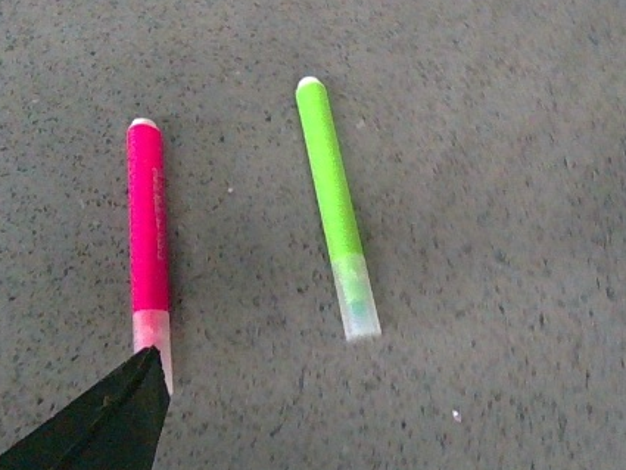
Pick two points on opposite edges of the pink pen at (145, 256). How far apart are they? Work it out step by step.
Real size ~ 1.6 cm
Opposite edges: (130, 257), (169, 256)
Size in pixels = sqrt((169 - 130)**2 + (257 - 256)**2) = 39 px
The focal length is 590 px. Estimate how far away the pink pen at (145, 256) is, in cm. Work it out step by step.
Depth = focal length * real size / size in pixels = 590 * 1.6 / 39 = 24.2 cm
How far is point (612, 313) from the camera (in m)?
0.259
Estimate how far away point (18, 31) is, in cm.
31.6
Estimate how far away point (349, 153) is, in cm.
28.7
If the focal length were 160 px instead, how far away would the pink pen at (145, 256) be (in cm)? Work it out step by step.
Depth = focal length * real size / size in pixels = 160 * 1.6 / 39 = 6.6 cm
